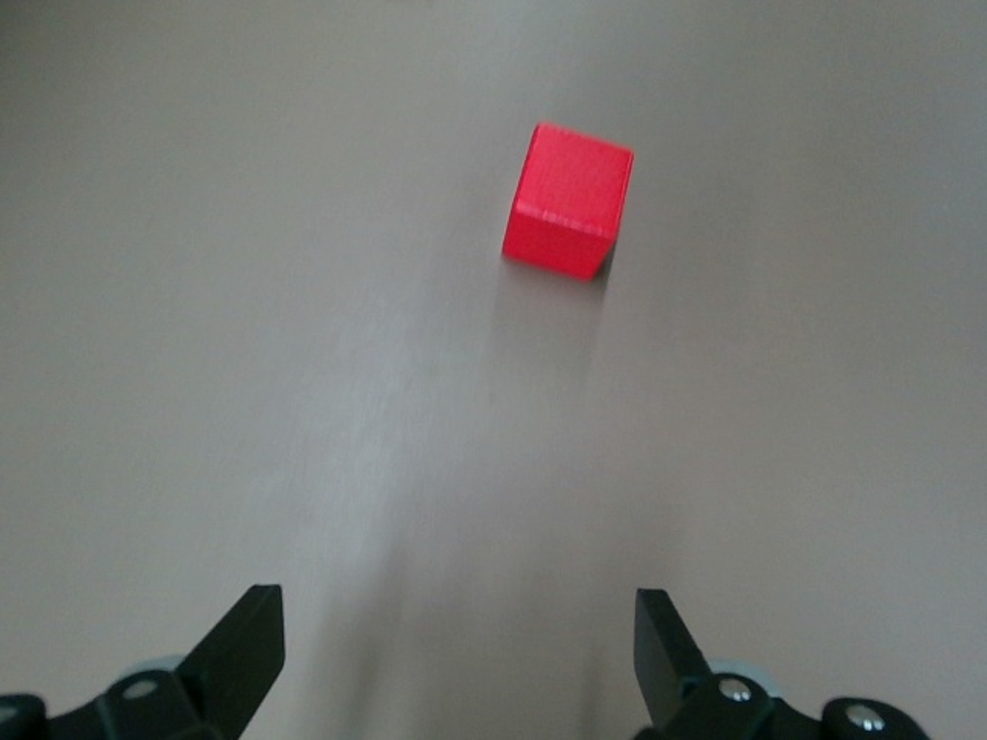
distance from fingertips to the red block at 563,224 = 0.173 m
